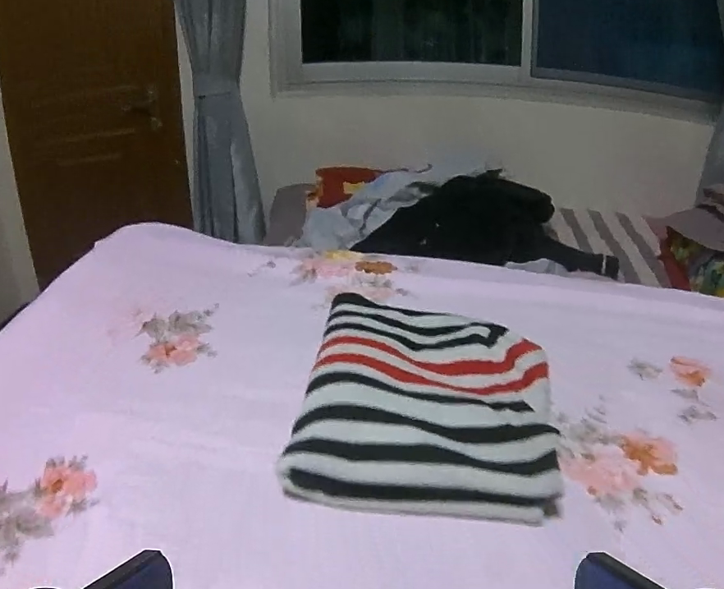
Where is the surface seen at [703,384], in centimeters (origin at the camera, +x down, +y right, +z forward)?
(9.0, 39.6, 62.7)

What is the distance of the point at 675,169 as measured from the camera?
2035mm

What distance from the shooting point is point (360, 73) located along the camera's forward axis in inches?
83.41

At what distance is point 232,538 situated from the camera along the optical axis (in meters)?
0.451

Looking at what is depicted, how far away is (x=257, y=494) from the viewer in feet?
1.614

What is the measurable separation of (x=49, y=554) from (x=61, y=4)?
228.3 cm

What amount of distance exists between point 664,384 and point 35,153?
248.8 centimetres

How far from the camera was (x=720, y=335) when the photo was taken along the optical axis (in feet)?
2.380

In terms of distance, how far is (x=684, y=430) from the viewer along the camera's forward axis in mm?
551

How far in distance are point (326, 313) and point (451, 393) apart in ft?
0.793

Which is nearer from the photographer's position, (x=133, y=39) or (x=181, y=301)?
(x=181, y=301)

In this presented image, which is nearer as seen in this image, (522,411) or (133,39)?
(522,411)

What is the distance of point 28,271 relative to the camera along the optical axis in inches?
99.58

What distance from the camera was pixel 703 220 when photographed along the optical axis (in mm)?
1552

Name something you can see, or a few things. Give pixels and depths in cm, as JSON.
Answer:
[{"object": "striped garment", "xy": [426, 408], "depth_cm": 54.2}, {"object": "pink floral bedsheet", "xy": [213, 582], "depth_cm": 41.5}]

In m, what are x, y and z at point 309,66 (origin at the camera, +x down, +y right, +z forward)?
(-0.842, -0.189, 2.133)

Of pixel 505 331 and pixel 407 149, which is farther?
pixel 407 149

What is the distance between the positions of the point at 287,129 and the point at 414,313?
1.659m
